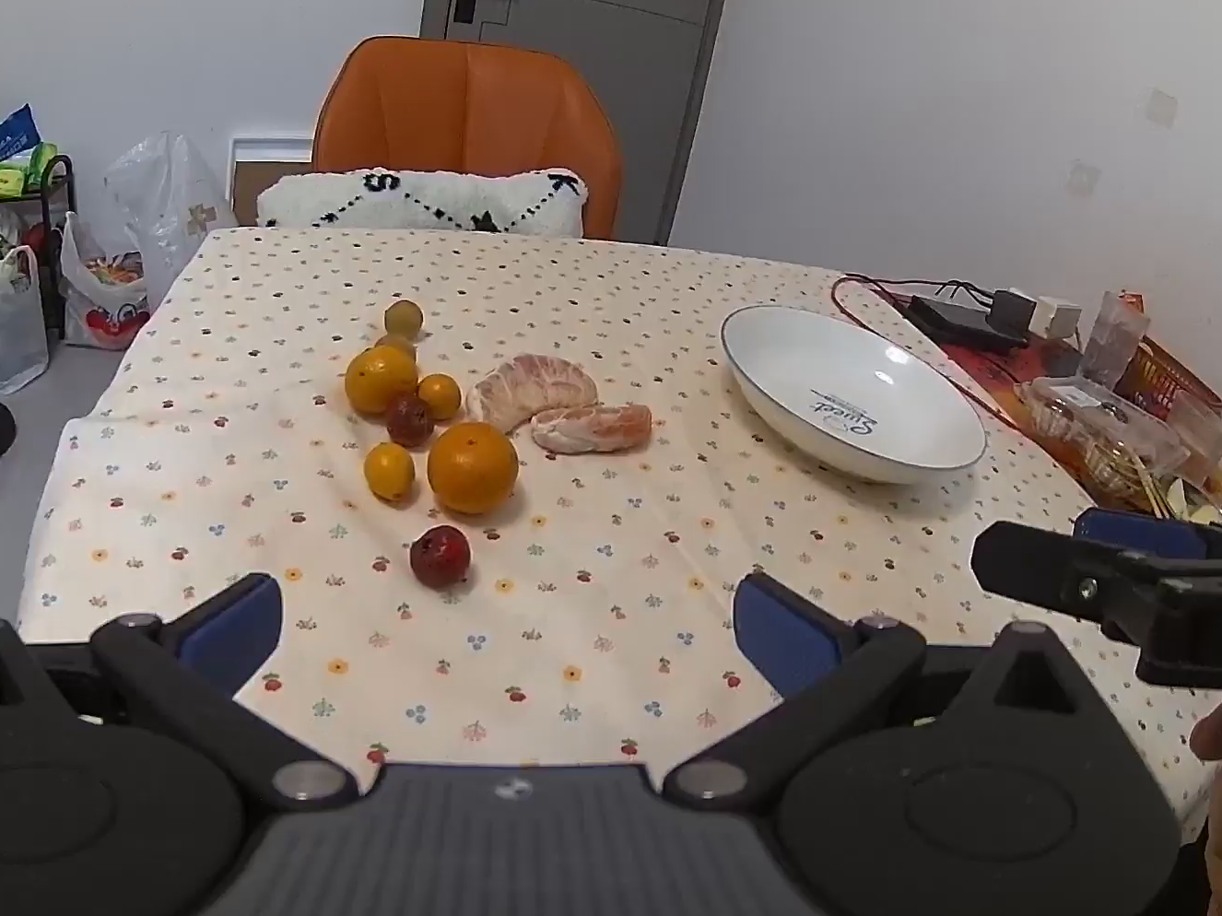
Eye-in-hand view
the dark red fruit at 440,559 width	25 millimetres
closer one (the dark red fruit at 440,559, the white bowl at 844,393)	the dark red fruit
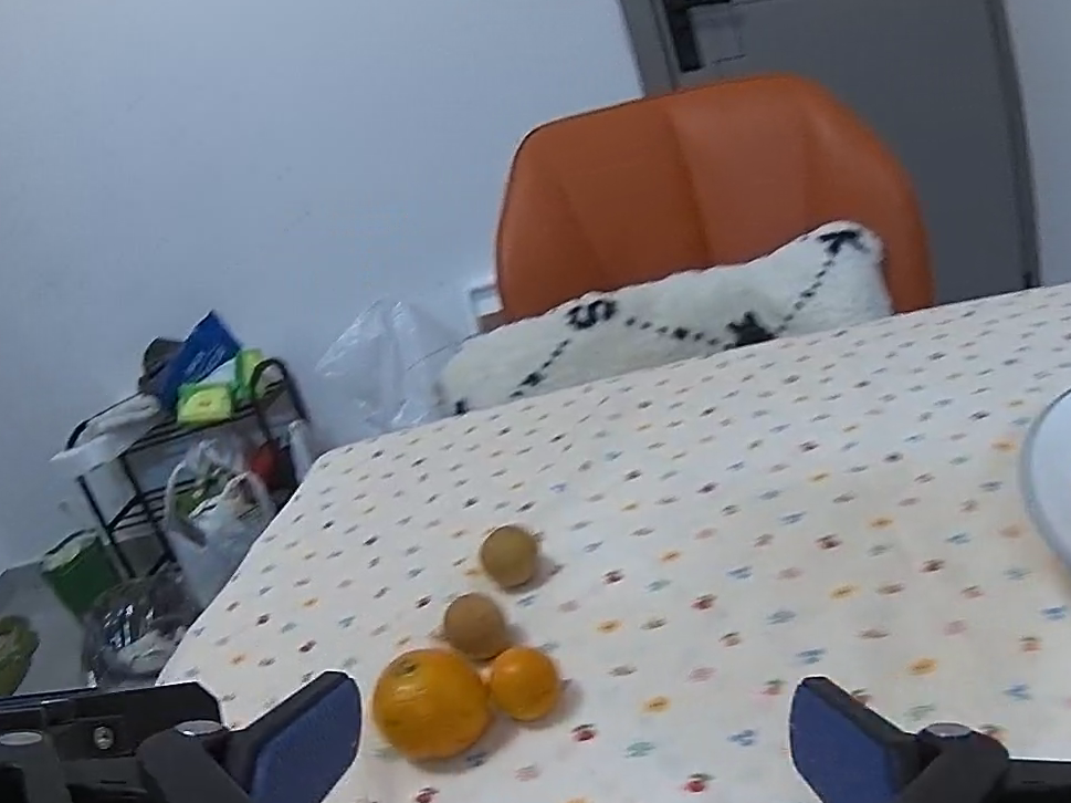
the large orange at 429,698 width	39 millimetres
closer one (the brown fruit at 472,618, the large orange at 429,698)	the large orange
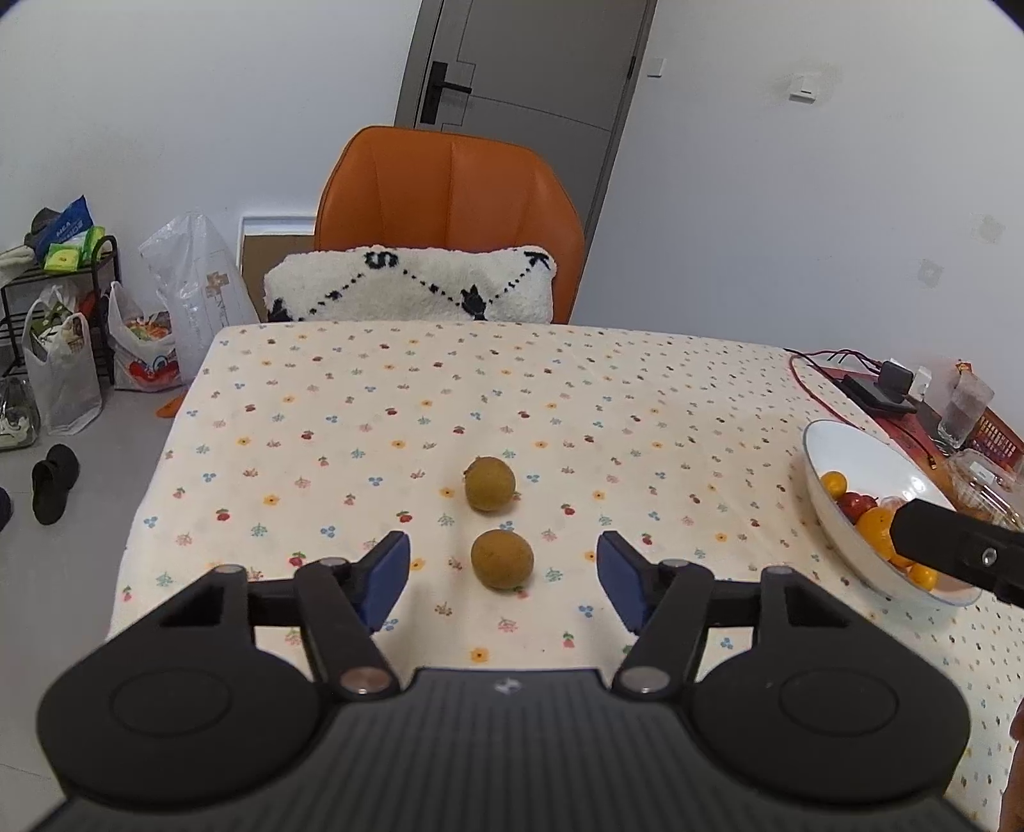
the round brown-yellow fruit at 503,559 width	27 millimetres
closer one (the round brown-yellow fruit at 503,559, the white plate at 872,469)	the round brown-yellow fruit
